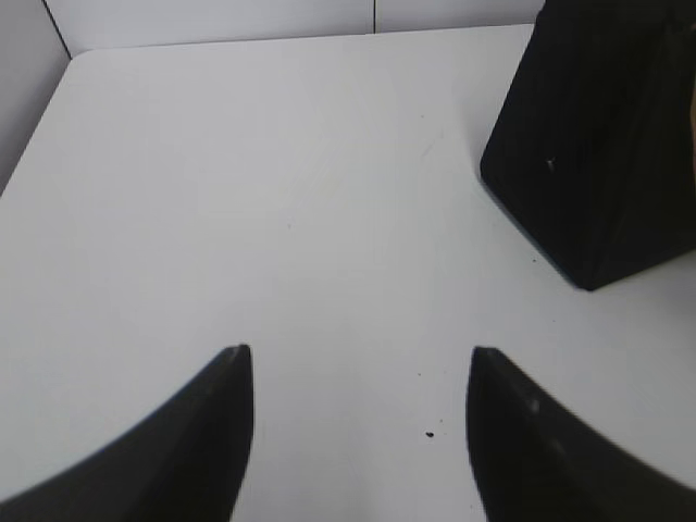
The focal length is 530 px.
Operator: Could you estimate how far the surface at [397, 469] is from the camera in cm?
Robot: 31.3 centimetres
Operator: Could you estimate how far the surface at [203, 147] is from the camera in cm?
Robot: 52.3 centimetres
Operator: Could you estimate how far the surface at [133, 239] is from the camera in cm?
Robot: 44.2 centimetres
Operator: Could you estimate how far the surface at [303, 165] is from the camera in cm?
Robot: 50.0 centimetres
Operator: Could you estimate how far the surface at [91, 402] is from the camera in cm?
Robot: 34.5 centimetres
